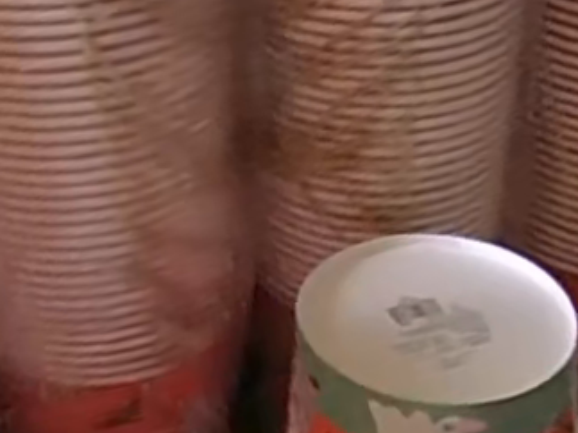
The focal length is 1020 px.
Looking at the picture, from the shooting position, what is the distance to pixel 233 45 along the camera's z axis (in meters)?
0.550

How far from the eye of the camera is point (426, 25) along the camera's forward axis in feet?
1.706

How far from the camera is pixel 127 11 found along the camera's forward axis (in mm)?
474

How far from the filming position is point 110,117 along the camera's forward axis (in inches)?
19.64

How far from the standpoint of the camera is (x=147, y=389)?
60.6cm

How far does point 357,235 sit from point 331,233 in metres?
0.015

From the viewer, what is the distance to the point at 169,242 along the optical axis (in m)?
0.552

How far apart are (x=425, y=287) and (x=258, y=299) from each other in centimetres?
14.2

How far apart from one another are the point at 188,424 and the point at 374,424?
0.208 metres

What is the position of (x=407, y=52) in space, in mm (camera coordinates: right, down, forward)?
(62, -86, 527)

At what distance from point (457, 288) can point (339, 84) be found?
12.4 cm

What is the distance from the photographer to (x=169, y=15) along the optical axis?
1.609 ft

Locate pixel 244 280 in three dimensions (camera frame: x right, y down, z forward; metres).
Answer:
(-0.026, 0.037, 0.613)

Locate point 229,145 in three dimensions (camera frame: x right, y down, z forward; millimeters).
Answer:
(-33, -40, 570)

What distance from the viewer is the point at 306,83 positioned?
547mm

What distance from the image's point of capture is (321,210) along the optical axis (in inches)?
23.18
